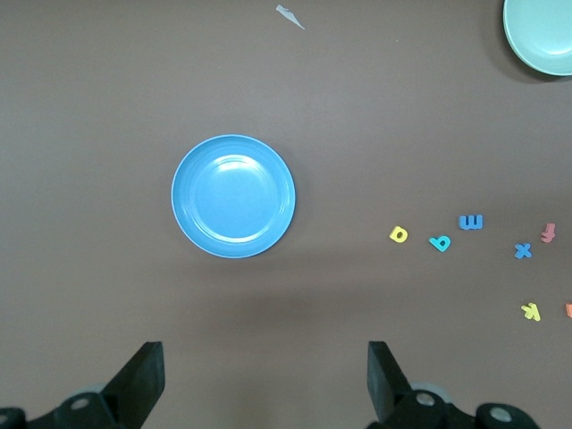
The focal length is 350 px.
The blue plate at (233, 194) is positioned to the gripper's left.
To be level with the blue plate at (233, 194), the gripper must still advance 16.3in.
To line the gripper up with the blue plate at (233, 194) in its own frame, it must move 2.6in up.
